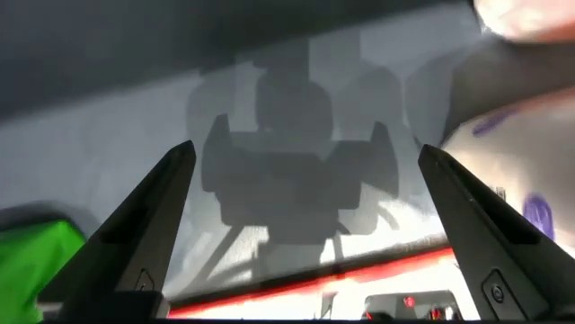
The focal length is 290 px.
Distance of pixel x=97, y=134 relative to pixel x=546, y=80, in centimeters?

27.1 centimeters

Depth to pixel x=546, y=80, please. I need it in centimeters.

17.4 centimeters

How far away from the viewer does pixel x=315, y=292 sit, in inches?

6.9 inches

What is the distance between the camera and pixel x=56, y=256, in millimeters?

164 millimeters

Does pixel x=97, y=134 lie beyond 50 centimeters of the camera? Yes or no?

no

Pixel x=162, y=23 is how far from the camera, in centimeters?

18.6 centimeters

